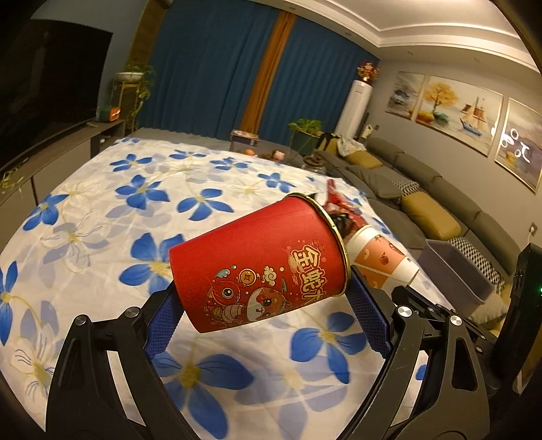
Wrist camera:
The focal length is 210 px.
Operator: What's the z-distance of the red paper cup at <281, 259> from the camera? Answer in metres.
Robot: 0.093 metres or so.
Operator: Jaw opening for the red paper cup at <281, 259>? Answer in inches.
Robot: Maybe 2.2 inches.
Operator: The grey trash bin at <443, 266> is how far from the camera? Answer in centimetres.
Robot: Maybe 30.6 centimetres.
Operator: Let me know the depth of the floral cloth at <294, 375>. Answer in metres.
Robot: Maybe 0.142 metres.
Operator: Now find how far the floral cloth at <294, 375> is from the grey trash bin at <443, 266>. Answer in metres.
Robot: Roughly 0.379 metres in a straight line.
